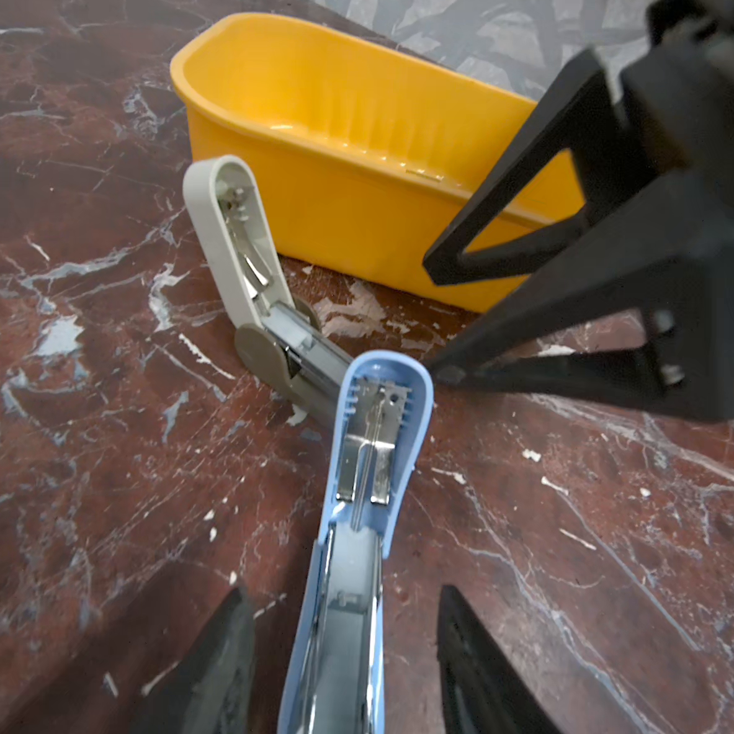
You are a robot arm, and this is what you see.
(1) After going 43 centimetres forward, am I still short of the yellow tray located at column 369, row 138? Write 1 for yes and 0 for no.
Solution: 0
(2) vertical offset of the yellow tray from the tool axis in the end effector's frame?
Solution: Move 9.3 centimetres up.
(3) what's the side-to-side gap from the fingers to the yellow tray
Solution: It's 2.2 centimetres right.
